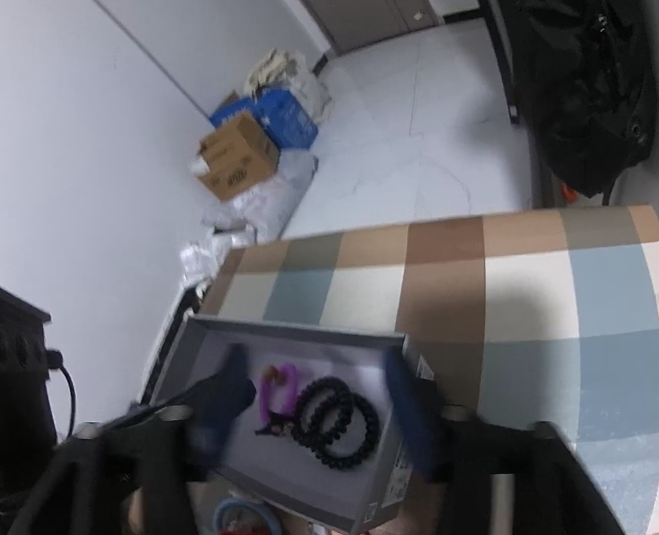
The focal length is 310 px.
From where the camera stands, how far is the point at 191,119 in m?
1.078

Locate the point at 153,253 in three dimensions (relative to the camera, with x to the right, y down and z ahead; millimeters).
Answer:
(-605, -51, 956)

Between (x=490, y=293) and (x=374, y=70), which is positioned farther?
(x=374, y=70)

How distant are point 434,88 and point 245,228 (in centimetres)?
98.9

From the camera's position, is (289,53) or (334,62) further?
(334,62)

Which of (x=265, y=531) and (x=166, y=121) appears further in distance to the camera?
(x=166, y=121)

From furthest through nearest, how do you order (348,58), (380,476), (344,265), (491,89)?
(348,58) > (491,89) > (344,265) > (380,476)

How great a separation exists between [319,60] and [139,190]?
1.754m

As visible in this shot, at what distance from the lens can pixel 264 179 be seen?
1.062 metres

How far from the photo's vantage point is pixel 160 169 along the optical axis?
0.974 meters

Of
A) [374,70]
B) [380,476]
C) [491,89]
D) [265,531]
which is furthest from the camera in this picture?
[374,70]

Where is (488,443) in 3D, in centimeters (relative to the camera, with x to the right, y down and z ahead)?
(4.1, 4.5, 6.3)

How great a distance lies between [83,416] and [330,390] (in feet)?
3.192

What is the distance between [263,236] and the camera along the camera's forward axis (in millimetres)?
1094

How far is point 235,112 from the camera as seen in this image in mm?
1109

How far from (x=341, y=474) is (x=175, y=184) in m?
1.128

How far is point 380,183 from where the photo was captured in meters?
0.962

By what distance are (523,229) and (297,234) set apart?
0.863m

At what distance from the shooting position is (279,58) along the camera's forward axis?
1.106 m

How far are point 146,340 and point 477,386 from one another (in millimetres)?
1050

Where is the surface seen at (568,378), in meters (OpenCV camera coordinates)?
(0.136, 0.062, 0.130)

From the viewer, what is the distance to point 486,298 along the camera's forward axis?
0.614ft

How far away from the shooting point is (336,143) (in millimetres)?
1236
